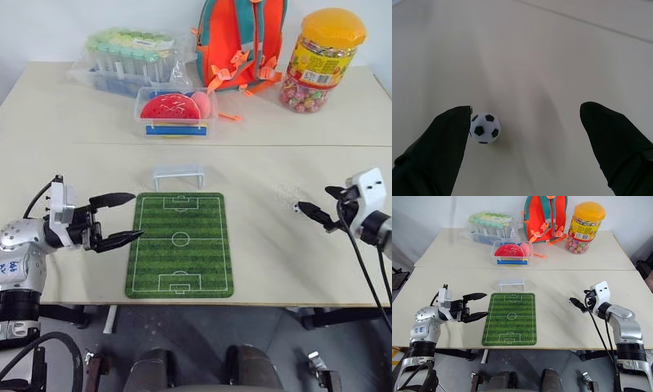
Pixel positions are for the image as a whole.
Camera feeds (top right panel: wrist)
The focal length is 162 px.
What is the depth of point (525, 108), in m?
0.156
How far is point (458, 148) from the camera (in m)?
0.081
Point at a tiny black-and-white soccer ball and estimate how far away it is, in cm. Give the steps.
Position in the image: (484, 128)
Opposite edges: (483, 144), (487, 112)
Size in the image = sqrt((487 - 483)**2 + (144 - 112)**2) = 32 px
Physical size ~ 2.7 cm
Depth = focal length * physical size / size in the image = 162 * 2.7 / 32 = 13.7 cm
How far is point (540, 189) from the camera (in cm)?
11.4
